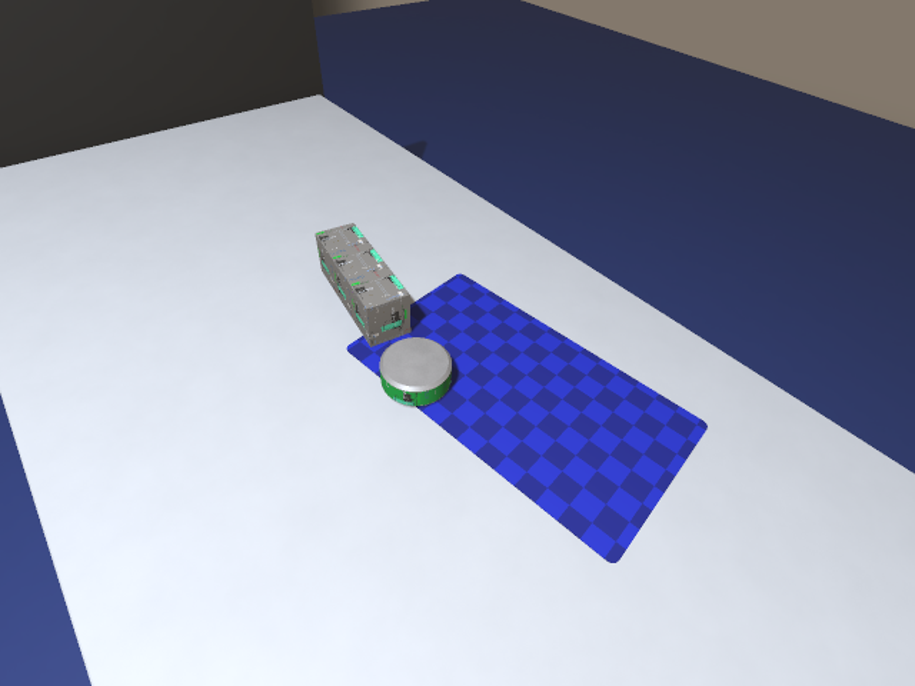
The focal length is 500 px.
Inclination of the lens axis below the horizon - 46 degrees
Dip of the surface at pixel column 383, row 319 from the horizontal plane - 90 degrees
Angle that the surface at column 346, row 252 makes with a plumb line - 90 degrees
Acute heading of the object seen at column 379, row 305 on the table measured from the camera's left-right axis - 59 degrees
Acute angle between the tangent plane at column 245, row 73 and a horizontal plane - 90 degrees
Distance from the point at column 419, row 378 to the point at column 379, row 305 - 0.105 meters
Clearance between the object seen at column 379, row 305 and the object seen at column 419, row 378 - 0.033 meters
